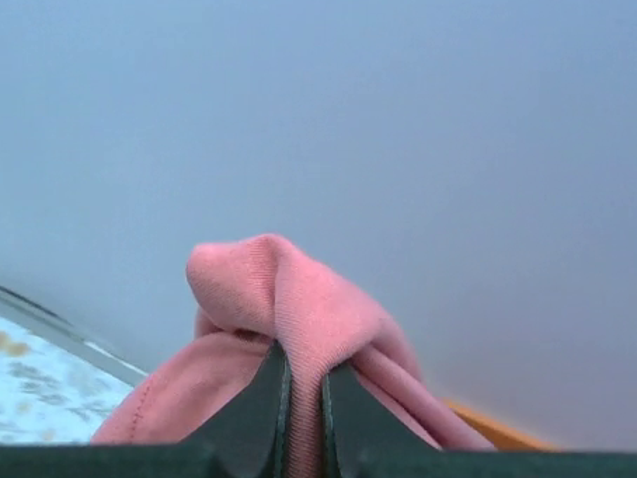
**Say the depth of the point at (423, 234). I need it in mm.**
Approximately 443 mm.

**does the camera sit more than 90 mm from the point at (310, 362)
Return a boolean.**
true

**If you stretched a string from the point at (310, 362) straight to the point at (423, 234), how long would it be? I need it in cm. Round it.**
Somewhere around 34 cm.

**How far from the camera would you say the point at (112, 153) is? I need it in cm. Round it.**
I'd say 57 cm.

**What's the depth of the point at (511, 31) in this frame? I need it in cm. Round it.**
About 34 cm from the camera.

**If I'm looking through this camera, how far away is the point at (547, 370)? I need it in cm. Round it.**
It's roughly 45 cm from the lens.

